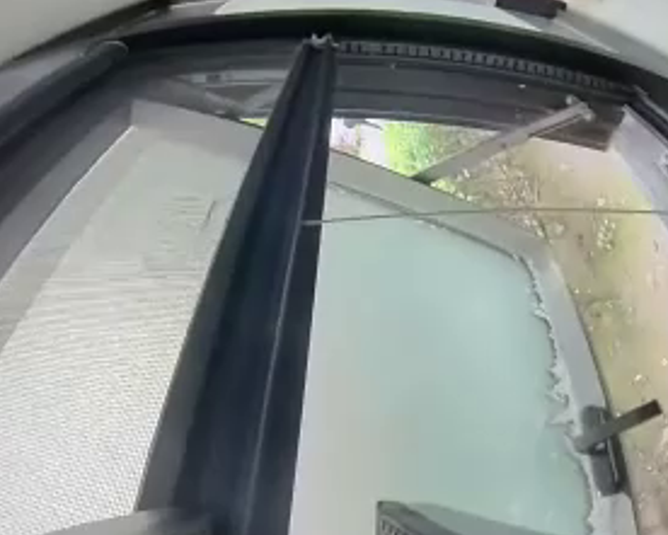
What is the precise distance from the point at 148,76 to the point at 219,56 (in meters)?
0.113

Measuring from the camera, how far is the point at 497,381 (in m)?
0.443

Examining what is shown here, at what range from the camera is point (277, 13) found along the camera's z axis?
18.74 inches

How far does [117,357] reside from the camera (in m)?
0.287

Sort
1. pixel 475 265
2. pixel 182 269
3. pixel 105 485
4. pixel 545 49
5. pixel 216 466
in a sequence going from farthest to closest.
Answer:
pixel 475 265
pixel 545 49
pixel 182 269
pixel 105 485
pixel 216 466

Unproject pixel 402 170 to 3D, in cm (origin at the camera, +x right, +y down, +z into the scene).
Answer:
(11.4, -16.1, 60.7)

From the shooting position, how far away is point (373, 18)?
0.469 metres

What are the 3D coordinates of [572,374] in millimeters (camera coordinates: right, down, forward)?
(367, 149, 495)

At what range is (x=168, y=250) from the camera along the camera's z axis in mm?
392

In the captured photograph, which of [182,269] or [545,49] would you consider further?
[545,49]

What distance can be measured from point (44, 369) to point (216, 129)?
1.389 ft

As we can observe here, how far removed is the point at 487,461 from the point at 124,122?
2.182 ft

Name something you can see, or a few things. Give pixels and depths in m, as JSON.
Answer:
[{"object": "pale woven roller blind", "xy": [13, 395], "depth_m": 0.225}]

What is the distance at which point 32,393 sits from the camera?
0.234 m

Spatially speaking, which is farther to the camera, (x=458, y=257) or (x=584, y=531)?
(x=458, y=257)

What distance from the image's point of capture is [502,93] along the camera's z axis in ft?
1.656

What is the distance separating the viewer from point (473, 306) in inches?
20.81

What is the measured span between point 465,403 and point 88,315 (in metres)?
0.419
